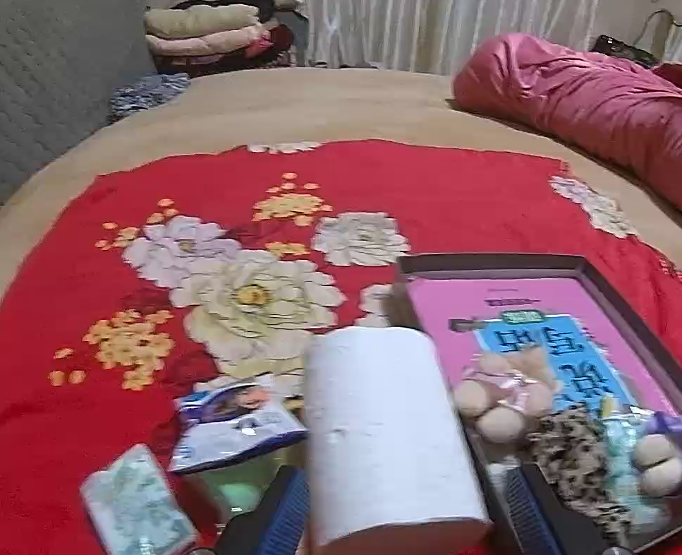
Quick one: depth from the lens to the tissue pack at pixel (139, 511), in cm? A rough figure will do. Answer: 20 cm.
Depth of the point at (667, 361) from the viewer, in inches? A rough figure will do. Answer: 12 in.
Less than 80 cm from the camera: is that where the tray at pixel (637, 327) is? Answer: Yes.
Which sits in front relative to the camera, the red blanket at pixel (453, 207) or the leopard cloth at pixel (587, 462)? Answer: The leopard cloth.
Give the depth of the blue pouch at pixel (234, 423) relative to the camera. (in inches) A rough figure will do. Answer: 9 in.
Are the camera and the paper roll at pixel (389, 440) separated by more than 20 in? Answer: No.
